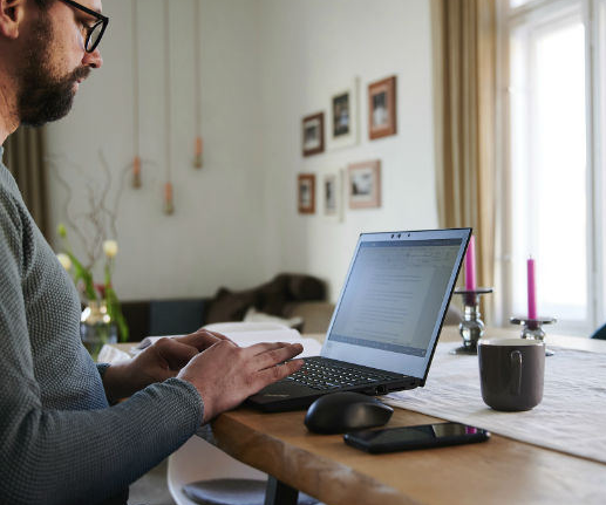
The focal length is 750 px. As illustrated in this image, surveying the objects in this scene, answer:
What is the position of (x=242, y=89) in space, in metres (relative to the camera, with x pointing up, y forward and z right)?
(1.28, 5.90, -0.48)

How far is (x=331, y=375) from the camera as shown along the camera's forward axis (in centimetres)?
116

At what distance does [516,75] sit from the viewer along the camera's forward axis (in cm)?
368

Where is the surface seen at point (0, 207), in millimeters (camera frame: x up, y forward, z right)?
(48, 815, -329)

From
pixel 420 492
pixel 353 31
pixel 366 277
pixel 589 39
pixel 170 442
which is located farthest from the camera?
pixel 353 31

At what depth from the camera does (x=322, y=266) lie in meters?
5.10

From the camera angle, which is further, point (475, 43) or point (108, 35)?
point (108, 35)

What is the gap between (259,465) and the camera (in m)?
0.87

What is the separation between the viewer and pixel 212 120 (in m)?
5.78

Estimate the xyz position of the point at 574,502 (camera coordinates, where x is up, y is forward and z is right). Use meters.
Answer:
(-0.21, 0.63, 0.23)

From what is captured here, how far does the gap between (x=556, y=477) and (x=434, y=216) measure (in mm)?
3270

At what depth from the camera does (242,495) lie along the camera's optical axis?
1651 millimetres

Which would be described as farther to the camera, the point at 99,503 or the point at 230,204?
the point at 230,204

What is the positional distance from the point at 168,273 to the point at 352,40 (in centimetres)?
218

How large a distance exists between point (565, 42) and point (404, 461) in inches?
124

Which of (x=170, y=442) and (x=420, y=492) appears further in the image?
(x=170, y=442)

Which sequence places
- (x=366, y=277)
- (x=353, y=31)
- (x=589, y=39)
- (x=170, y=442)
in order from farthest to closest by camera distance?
(x=353, y=31) → (x=589, y=39) → (x=366, y=277) → (x=170, y=442)

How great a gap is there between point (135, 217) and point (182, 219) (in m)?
0.36

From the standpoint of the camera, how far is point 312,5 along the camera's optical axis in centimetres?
514

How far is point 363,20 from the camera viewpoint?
453 cm

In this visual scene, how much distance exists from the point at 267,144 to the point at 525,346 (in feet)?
16.5

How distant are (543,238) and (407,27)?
141 cm

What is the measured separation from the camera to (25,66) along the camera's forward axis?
100cm
